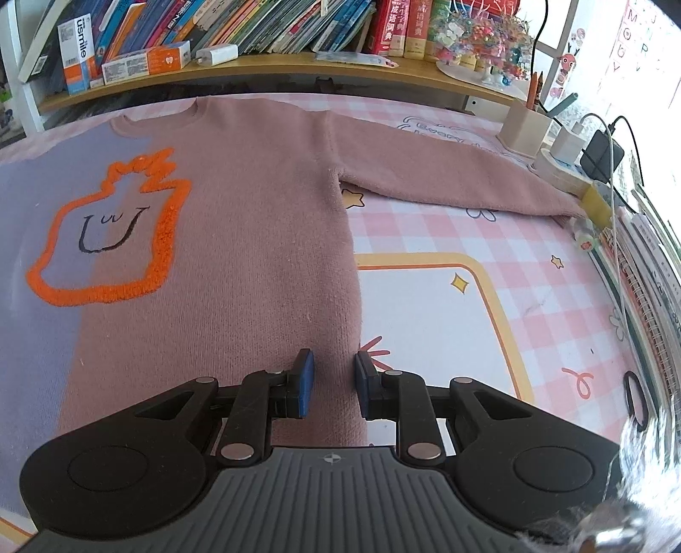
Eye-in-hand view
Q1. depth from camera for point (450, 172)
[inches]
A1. About 11 in.

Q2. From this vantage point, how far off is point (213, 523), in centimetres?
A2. About 4 cm.

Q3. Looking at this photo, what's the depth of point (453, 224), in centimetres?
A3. About 25 cm.

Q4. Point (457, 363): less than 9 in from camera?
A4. Yep.

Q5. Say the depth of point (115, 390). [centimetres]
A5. About 14 cm.

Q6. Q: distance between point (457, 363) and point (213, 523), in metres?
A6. About 0.17 m.

